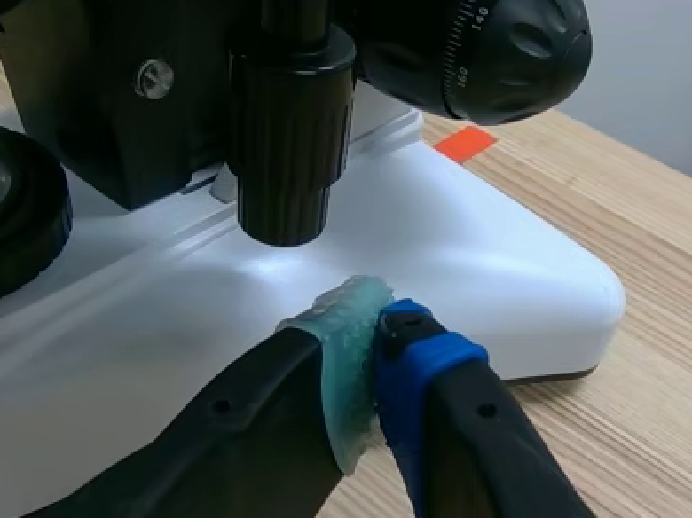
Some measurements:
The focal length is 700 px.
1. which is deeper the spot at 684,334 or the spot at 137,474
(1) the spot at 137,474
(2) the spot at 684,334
2
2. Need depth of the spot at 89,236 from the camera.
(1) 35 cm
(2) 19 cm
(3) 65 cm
2
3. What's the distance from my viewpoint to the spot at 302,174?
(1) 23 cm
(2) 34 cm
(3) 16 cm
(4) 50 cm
3
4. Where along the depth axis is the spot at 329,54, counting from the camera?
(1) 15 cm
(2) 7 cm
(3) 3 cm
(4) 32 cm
1
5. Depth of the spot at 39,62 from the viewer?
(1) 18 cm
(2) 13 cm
1
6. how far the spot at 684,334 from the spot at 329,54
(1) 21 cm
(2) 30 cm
1
